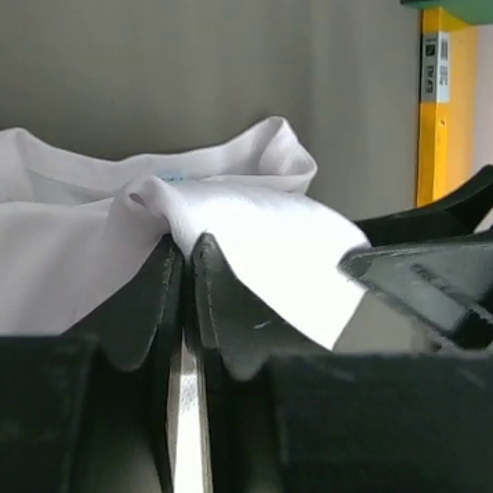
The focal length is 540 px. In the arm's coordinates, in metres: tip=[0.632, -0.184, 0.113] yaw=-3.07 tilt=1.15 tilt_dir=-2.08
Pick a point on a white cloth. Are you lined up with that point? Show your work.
White cloth: pixel (36, 229)
Where the gripper would land, going straight down: (57, 232)
Gap right in the picture ≈ -0.006 m
Gap up in the picture ≈ 0.000 m
Picture right, in the arm's axes = (cos(yaw), sin(yaw)) = (cos(-3.07), sin(-3.07)) = (-0.997, -0.072)
Picture up, in the arm's axes = (-sin(yaw), cos(yaw)) = (0.072, -0.997)
Move = gap right × picture right + gap up × picture up = -0.006 × (-0.997, -0.072) + 0.000 × (0.072, -0.997) = (0.006, 0.000) m
Goal = tip + move = (0.632, -0.184) + (0.006, 0.000) = (0.638, -0.184) m
Distance to move = √(0.006² + 0.000²) = 0.006 m
Lined up (within 0.02 m)? 0.006 < 0.02, so yes
